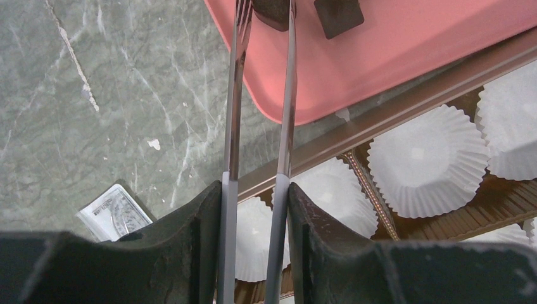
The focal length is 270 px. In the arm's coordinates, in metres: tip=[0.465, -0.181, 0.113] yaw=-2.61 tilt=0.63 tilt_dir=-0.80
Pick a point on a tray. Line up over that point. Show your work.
Tray: at (416, 34)
Going straight down, the gripper lands at: (280, 143)
Offset right in the picture ~ 0.097 m
Offset up in the picture ~ 0.087 m
Picture right, in the arm's axes = (cos(yaw), sin(yaw)) = (cos(-2.61), sin(-2.61)) = (-0.862, -0.507)
Picture up, in the arm's axes = (-sin(yaw), cos(yaw)) = (0.507, -0.862)
Move = offset right * picture right + offset up * picture up = 0.097 * (-0.862, -0.507) + 0.087 * (0.507, -0.862) = (-0.040, -0.124) m
New position = tip + move = (0.465, -0.181) + (-0.040, -0.124) = (0.425, -0.305) m
Distance to move = sqrt((-0.040)**2 + (-0.124)**2) = 0.130 m
Lined up already (within 0.02 m)? 0.130 >= 0.02, so no
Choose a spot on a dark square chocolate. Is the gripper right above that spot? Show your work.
Dark square chocolate: at (340, 14)
Going straight down, the gripper lands at: (280, 143)
Offset right in the picture ~ 0.043 m
Offset up in the picture ~ 0.098 m
Picture right, in the arm's axes = (cos(yaw), sin(yaw)) = (cos(-2.61), sin(-2.61)) = (-0.862, -0.507)
Picture up, in the arm's axes = (-sin(yaw), cos(yaw)) = (0.507, -0.862)
Move = offset right * picture right + offset up * picture up = 0.043 * (-0.862, -0.507) + 0.098 * (0.507, -0.862) = (0.013, -0.106) m
New position = tip + move = (0.465, -0.181) + (0.013, -0.106) = (0.478, -0.287) m
Distance to move = sqrt(0.013**2 + (-0.106)**2) = 0.107 m
Lined up (within 0.02 m)? 0.107 >= 0.02, so no
